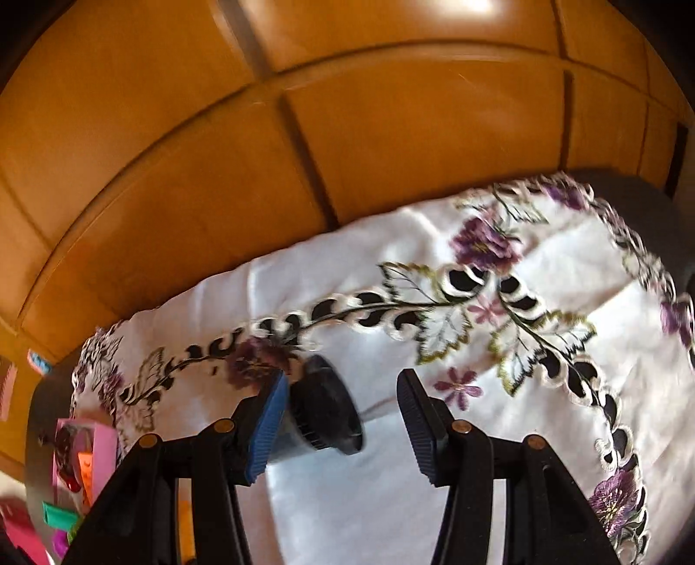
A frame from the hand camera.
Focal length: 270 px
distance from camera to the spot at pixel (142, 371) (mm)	226
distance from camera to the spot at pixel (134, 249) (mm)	266
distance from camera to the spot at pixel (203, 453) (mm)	61
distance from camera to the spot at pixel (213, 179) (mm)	236
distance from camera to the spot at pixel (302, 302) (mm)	220
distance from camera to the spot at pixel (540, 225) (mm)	190
